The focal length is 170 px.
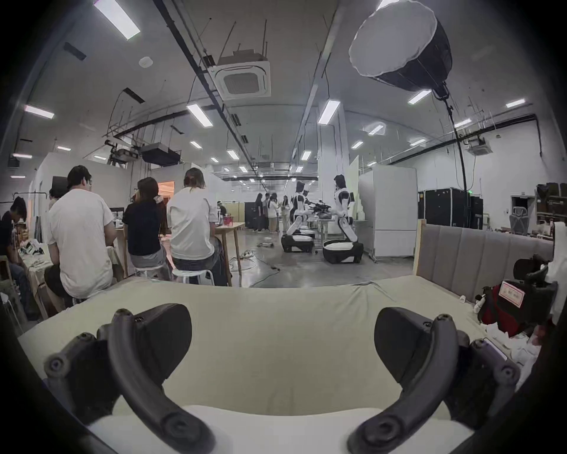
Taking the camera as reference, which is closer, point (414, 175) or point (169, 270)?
point (169, 270)

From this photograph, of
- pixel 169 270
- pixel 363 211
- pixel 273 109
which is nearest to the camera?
pixel 169 270

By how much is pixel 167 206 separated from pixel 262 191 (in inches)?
260.90

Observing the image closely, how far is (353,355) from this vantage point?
37.8 cm

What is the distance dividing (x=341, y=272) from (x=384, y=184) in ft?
5.71

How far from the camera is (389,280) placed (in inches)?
34.63

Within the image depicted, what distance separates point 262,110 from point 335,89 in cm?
289.0

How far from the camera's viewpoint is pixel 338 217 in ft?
9.17

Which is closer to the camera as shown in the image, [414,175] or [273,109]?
[414,175]

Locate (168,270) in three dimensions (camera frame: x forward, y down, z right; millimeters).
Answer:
(1260, 392, -1043)

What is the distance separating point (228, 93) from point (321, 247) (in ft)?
12.63

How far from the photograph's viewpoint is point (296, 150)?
7.10m

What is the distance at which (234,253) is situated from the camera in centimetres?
342.4

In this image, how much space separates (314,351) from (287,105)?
686.1cm

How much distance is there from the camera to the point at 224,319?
0.57 meters

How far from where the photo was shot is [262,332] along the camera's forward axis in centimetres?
51.2

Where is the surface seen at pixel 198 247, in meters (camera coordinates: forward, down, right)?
(1.125, 0.148, -0.626)

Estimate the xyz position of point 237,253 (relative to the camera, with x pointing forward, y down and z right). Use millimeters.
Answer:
(2237, 360, -634)

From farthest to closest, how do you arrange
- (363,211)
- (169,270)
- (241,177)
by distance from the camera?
(241,177) > (363,211) > (169,270)

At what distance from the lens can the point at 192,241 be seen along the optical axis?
1102 mm

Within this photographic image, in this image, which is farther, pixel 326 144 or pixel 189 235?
pixel 326 144

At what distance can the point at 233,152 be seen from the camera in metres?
6.51

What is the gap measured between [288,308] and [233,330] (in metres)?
0.26
